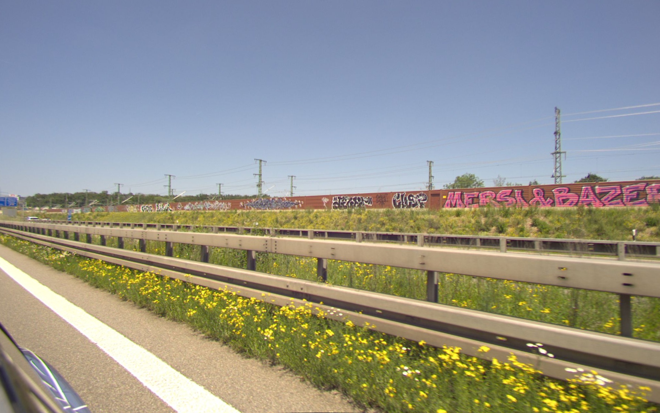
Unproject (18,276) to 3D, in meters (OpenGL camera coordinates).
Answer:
(-7.96, -1.78, -8.91)

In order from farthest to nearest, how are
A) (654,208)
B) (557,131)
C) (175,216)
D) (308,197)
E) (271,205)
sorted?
1. (175,216)
2. (271,205)
3. (308,197)
4. (557,131)
5. (654,208)

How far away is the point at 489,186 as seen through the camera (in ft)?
114

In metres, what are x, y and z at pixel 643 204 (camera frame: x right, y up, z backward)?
(24.98, 0.08, -26.89)

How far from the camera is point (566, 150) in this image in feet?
125

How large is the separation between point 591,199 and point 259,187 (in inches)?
2301

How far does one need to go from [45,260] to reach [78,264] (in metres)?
2.25

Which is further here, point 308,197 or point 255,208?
point 255,208

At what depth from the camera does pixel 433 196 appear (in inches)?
1525

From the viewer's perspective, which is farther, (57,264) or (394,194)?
(394,194)

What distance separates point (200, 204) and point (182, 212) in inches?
214

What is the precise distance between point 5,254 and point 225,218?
156 ft

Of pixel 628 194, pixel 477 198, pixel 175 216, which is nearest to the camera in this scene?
pixel 628 194

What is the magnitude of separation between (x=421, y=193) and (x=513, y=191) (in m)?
9.49

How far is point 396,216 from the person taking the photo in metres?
38.2

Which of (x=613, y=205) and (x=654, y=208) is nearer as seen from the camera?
(x=654, y=208)

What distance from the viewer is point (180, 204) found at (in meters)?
78.6

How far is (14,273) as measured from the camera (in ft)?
29.0

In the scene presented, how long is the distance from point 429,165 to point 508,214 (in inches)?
1745

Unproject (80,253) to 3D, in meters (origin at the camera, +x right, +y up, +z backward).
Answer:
(-6.33, -1.22, -8.90)

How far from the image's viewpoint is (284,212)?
52671 mm

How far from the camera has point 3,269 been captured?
31.5 feet

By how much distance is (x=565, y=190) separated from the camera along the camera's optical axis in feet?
99.6
